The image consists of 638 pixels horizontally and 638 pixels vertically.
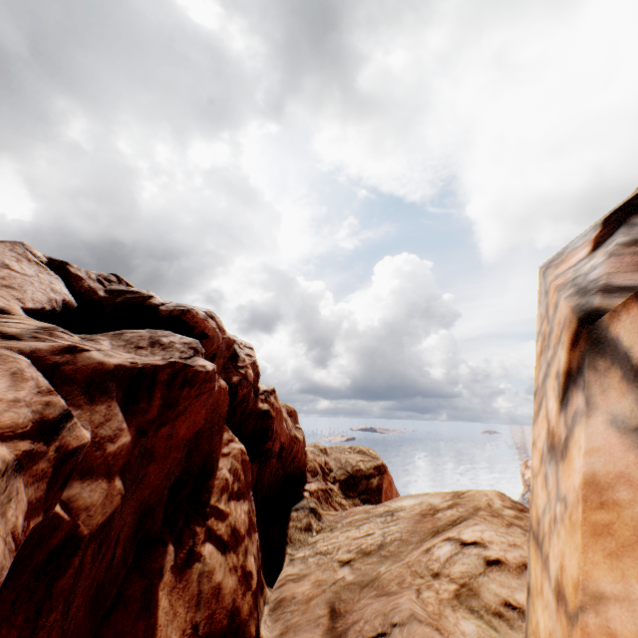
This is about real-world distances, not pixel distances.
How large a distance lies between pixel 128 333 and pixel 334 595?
411 inches

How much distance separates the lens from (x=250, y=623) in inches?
319

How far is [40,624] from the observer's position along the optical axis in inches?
149

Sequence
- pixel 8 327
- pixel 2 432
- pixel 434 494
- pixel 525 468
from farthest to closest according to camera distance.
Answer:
pixel 525 468 → pixel 434 494 → pixel 8 327 → pixel 2 432

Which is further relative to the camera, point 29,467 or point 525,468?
point 525,468

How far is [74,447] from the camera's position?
375 centimetres

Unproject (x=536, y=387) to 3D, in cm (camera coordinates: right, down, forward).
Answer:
(423, 133, 620)

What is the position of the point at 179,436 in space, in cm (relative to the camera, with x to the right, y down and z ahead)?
(-394, 332, 904)

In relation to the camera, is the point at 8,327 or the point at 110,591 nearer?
the point at 110,591

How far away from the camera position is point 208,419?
12602 millimetres

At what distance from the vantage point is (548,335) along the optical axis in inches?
226

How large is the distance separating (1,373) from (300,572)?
12.8 metres

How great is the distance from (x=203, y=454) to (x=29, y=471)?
943cm

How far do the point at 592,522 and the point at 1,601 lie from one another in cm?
604

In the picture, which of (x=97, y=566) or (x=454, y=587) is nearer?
(x=97, y=566)

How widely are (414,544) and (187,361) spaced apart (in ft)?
32.0

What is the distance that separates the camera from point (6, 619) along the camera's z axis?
11.5 feet

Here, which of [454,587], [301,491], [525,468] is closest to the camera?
[454,587]

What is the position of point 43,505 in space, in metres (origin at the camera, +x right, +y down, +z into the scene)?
(-2.79, 1.89, 3.23)

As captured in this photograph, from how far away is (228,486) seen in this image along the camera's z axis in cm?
1096

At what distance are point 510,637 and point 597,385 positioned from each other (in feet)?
23.8

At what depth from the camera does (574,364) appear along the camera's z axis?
3928 mm

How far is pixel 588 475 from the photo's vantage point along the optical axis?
9.43 ft
